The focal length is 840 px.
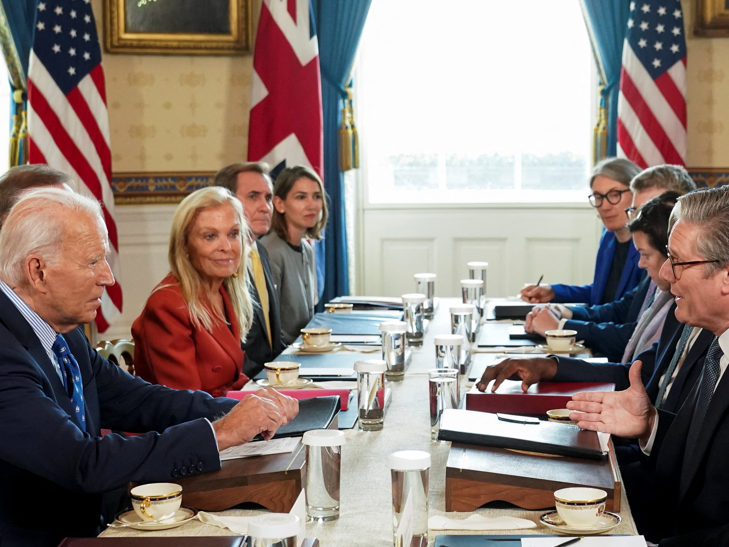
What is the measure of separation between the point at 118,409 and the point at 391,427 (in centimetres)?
68

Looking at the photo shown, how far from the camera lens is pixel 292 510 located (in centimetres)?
124

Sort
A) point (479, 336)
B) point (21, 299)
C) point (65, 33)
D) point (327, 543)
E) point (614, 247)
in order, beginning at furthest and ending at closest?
1. point (65, 33)
2. point (614, 247)
3. point (479, 336)
4. point (21, 299)
5. point (327, 543)

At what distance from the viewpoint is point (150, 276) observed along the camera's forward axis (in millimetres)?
5960

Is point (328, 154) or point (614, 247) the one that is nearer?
point (614, 247)

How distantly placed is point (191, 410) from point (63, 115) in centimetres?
380

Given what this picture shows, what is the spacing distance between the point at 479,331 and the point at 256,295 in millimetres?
930

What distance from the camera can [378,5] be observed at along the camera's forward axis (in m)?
6.05

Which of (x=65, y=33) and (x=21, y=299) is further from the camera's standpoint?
(x=65, y=33)

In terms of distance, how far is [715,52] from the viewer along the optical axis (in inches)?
216

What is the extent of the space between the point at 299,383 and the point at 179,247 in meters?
0.65

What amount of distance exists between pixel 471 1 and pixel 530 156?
46.8 inches

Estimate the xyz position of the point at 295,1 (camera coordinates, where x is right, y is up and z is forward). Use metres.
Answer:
(-0.45, 1.80, 5.55)

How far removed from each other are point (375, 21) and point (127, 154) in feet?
6.61

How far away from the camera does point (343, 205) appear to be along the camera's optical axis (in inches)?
225

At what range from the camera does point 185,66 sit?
5.86m

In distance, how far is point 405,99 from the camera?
617 cm

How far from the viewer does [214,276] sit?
2.83 meters

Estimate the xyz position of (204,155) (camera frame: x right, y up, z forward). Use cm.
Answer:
(-113, 83, 593)

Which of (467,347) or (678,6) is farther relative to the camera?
(678,6)

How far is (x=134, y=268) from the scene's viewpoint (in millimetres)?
5935

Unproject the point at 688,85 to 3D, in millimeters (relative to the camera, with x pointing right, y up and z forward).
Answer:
(2165, 1252, 5560)

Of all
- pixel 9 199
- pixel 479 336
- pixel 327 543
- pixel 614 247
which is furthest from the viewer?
pixel 614 247
